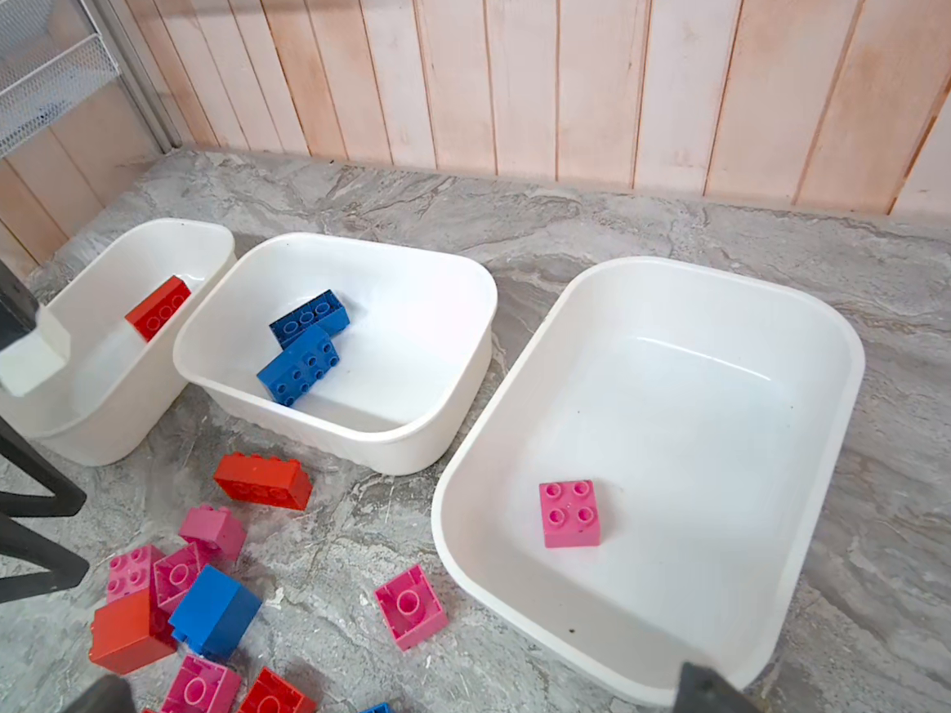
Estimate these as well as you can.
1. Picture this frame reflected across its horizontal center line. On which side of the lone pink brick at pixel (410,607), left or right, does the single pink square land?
right
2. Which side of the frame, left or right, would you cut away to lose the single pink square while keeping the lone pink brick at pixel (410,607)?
right
